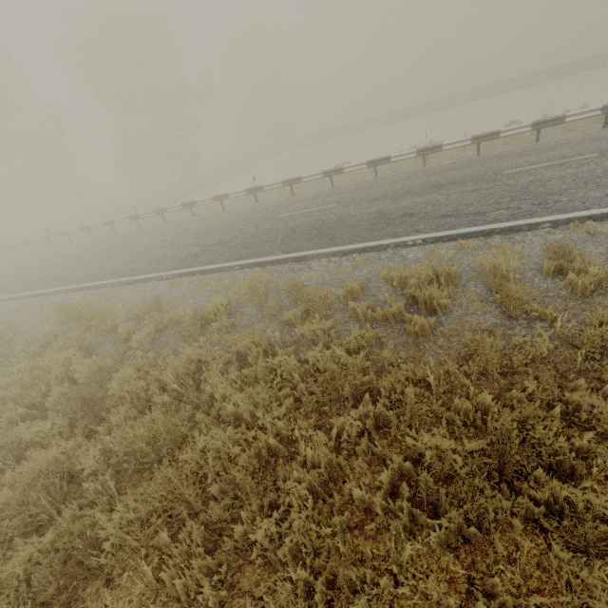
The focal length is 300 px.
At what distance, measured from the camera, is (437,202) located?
8500 millimetres

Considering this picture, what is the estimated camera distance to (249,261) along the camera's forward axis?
344 inches

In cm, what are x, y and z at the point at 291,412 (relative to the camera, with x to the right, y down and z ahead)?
(-18, 152, 425)

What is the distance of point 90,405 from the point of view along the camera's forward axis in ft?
16.7

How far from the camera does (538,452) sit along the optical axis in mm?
2988

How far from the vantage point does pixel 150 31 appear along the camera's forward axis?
27172 millimetres

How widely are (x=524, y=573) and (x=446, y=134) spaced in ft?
87.7

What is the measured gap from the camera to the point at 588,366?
345 centimetres

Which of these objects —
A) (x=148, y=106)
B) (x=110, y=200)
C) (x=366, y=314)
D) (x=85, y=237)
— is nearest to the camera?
(x=366, y=314)

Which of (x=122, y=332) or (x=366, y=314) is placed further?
(x=122, y=332)

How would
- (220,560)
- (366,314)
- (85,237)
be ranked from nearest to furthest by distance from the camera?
1. (220,560)
2. (366,314)
3. (85,237)

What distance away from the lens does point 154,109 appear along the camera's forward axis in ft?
94.1

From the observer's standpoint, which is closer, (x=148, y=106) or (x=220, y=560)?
(x=220, y=560)

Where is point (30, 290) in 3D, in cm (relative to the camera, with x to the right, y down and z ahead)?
(-1113, -56, 1239)

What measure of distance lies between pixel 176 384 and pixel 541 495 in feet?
15.0

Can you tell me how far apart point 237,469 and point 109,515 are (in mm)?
1570

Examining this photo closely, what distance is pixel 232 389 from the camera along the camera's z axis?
4473mm

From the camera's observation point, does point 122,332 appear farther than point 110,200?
No

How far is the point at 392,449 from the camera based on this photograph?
3408 mm

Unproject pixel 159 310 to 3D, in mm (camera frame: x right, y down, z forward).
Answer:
(-3591, 153, 7535)
